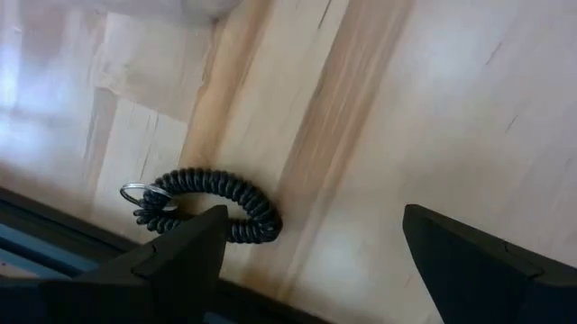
By my estimate, the point at x=303, y=255 is 13.2 centimetres from the camera.
The point at x=557, y=122 appears at a camera distance of 10.4 centimetres.
The depth of the point at x=179, y=153 is 12.5 centimetres.
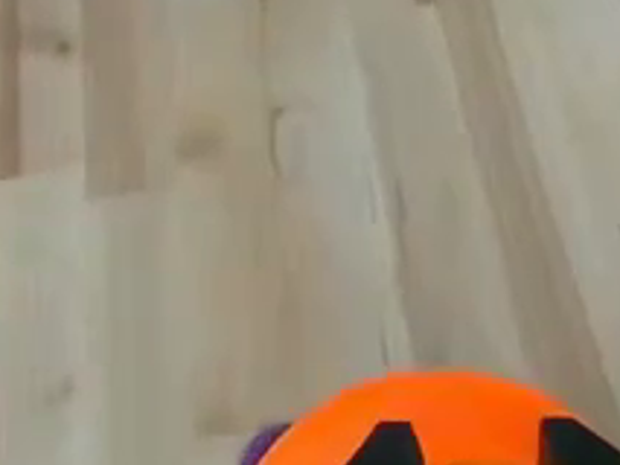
By my estimate, the point at x=513, y=45 is 45.4 centimetres from the camera.
The point at x=106, y=434 appears at a camera distance of 38.3 centimetres.
The depth of the point at x=327, y=265 is 40.7 centimetres.
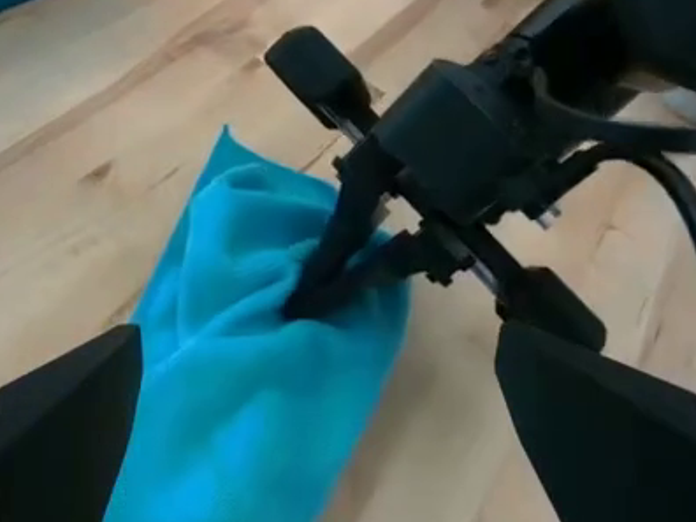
By my estimate, the point at x=426, y=401 is 29.5 centimetres from the camera.
The point at x=377, y=355 appears at a camera distance of 28.0 centimetres.
The depth of the point at x=227, y=53 is 39.2 centimetres.
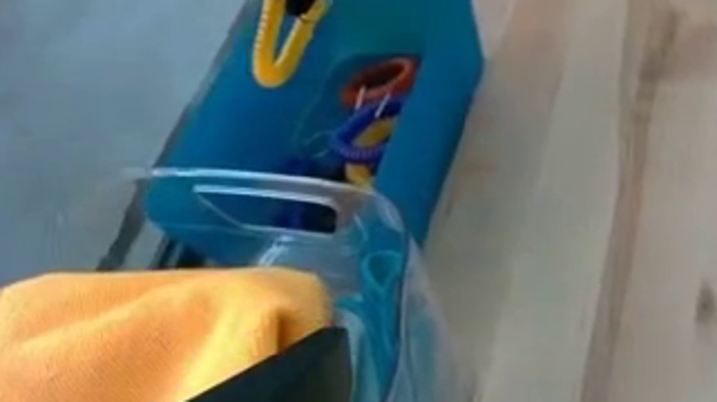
By my estimate, the point at x=467, y=226 is 37.2 centimetres from the camera.
The point at x=684, y=336 appears at a camera distance of 28.8 centimetres.
The depth of the point at x=508, y=322 is 33.0 centimetres.
